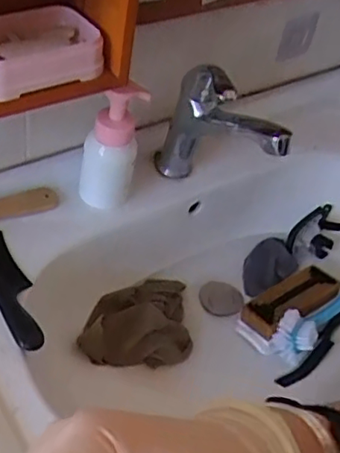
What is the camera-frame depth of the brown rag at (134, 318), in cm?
75.8
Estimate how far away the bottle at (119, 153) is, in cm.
71.8
